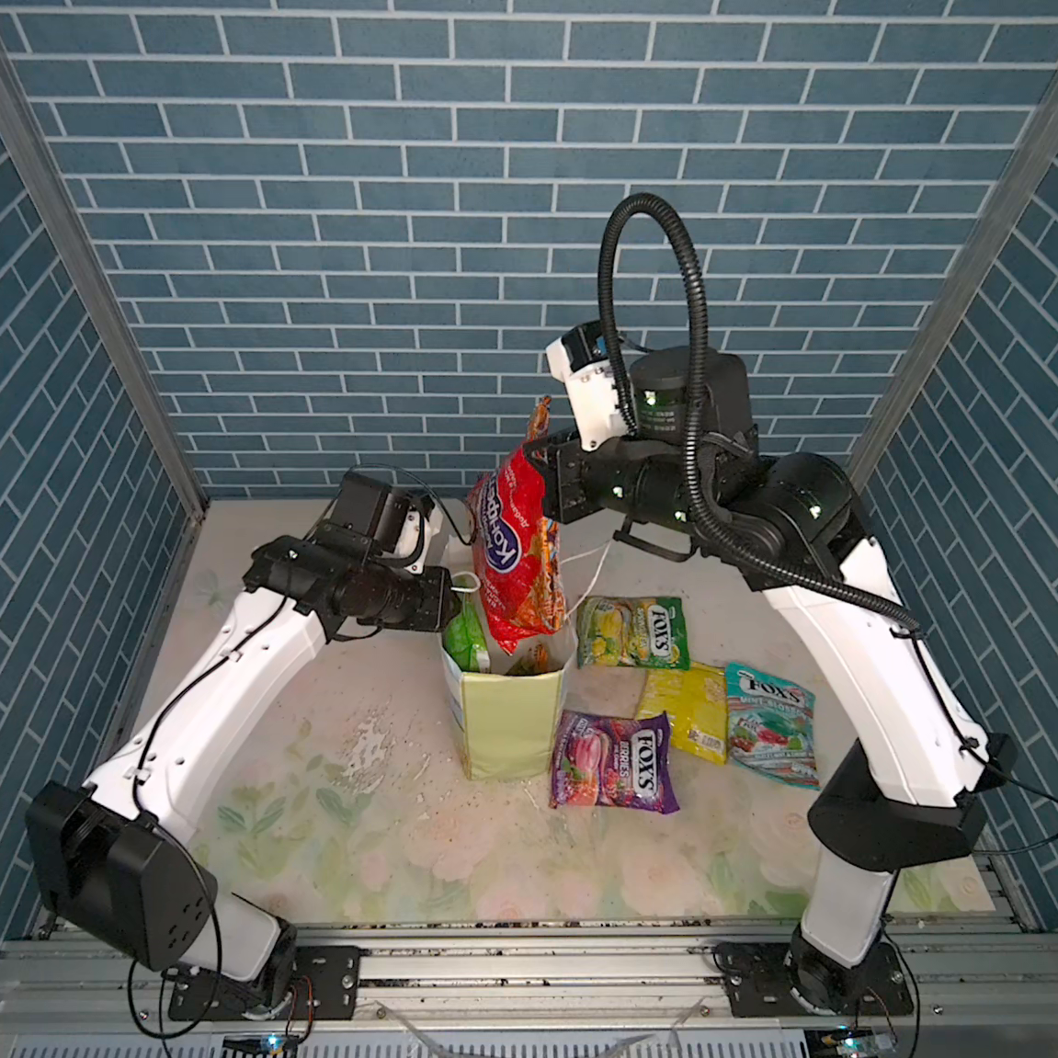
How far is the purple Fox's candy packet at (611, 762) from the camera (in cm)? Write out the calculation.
Edge pixels: (551, 759), (671, 764)
Physical span ≈ 15.6 cm
Apparent span = √((671 - 551)² + (764 - 759)²) = 120 px
Focal length ≈ 680 px
Depth = focal length × physical span / apparent span = 680 × 15.6 / 120 = 88.4 cm
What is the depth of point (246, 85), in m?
0.768
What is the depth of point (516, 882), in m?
0.828
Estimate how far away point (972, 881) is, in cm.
83.2
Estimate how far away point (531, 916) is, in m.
0.807
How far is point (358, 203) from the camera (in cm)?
86.7
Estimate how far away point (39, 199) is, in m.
0.834
